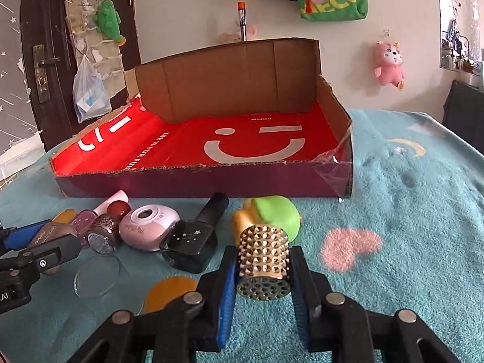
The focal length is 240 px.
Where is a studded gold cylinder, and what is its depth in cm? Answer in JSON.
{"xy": [265, 260], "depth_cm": 10.3}
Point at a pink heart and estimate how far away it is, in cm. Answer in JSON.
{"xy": [343, 244], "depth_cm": 16.6}
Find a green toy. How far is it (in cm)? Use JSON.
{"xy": [107, 19], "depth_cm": 75.0}
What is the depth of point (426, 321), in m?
0.102
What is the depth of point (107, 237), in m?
0.166
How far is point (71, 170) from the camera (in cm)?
25.9
